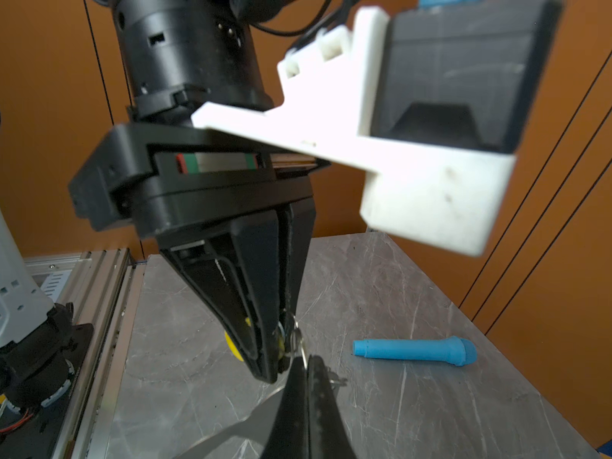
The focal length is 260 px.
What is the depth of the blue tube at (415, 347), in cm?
48.4
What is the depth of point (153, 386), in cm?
40.1
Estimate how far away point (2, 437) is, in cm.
32.6
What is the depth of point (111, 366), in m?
0.428
